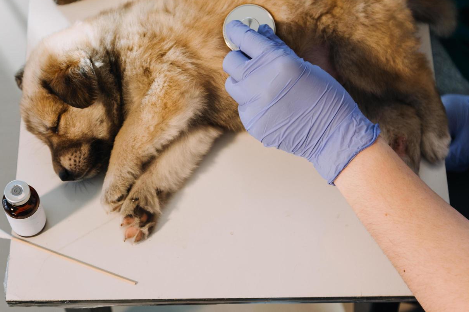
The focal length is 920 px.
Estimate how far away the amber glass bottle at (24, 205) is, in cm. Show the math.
Opposite edges: (12, 180), (34, 236)
Actual span ≈ 4.6 cm
Span in the image = √((34 - 12)² + (236 - 180)²) = 60 px
Depth = focal length · actual span / span in the image = 920 · 4.6 / 60 = 70.5 cm
